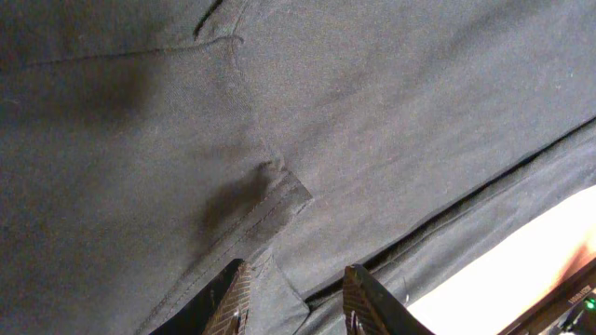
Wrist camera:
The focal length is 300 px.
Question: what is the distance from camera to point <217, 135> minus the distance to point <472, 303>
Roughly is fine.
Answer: Approx. -20 cm

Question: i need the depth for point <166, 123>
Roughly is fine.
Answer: Approx. 13 cm

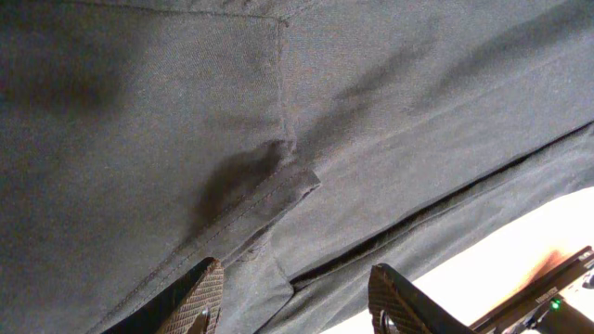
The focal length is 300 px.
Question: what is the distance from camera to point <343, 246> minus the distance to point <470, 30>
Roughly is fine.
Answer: Approx. 4 cm

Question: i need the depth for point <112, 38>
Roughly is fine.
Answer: Approx. 11 cm

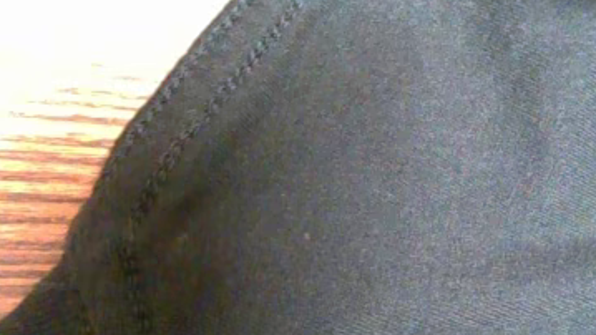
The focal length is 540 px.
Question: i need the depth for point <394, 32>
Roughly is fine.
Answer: Approx. 12 cm

